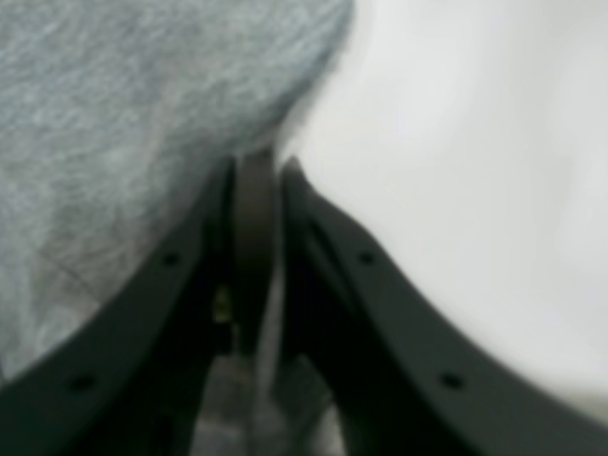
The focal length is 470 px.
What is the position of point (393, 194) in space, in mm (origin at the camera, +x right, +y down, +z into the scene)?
(24, -9, 128)

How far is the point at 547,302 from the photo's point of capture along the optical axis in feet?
0.397

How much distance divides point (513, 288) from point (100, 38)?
0.135 metres

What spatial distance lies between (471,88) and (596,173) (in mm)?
37

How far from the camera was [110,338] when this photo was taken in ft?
0.213

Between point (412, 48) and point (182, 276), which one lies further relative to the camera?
point (412, 48)

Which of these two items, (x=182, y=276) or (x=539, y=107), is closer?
(x=182, y=276)

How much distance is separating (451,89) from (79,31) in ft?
0.359

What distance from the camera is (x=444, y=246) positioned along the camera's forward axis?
0.411ft

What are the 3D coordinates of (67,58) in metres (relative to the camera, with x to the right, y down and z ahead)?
(-0.071, -0.051, 0.134)

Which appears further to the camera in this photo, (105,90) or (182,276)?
(105,90)

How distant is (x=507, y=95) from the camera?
12.4 cm

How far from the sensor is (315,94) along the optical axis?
0.132 m

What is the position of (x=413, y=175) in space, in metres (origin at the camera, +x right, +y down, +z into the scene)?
(0.029, -0.014, 0.127)

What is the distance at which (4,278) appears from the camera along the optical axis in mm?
134

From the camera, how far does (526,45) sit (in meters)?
0.124

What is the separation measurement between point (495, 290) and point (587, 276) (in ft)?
0.071

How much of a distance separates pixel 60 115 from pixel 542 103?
0.443 ft

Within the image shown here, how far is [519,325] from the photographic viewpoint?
122 millimetres

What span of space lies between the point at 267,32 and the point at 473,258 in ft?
0.271

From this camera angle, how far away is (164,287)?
0.251ft
